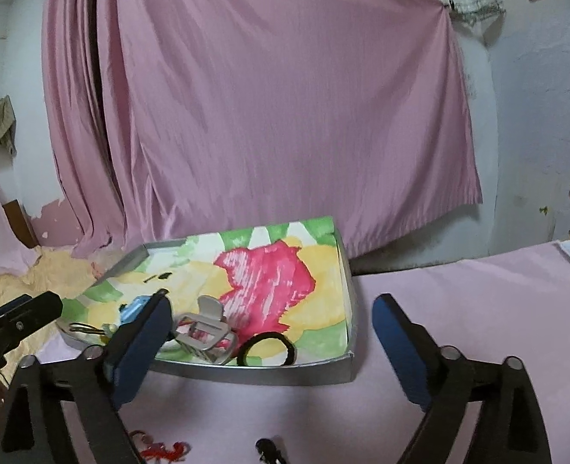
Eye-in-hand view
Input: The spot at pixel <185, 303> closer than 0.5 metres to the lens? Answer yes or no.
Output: Yes.
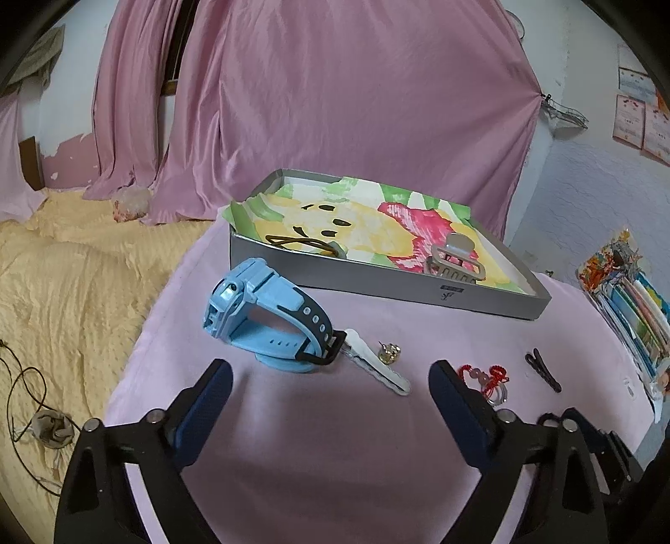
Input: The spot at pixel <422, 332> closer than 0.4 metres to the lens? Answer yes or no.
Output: Yes.
